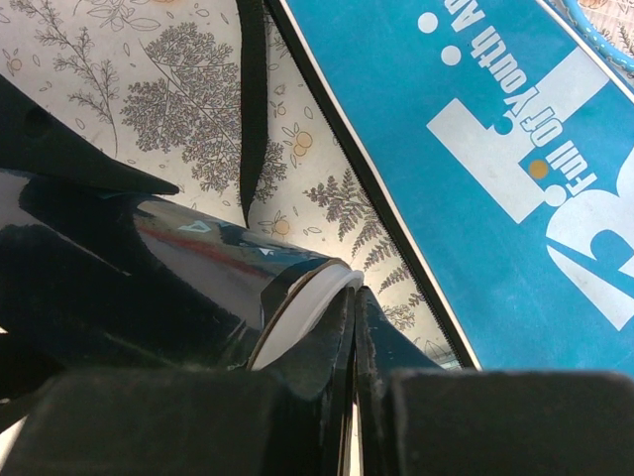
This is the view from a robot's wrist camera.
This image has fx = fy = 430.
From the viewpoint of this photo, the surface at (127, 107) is 30 cm away.
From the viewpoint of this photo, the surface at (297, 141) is 29 cm away.
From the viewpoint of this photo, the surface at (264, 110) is 29 cm away.
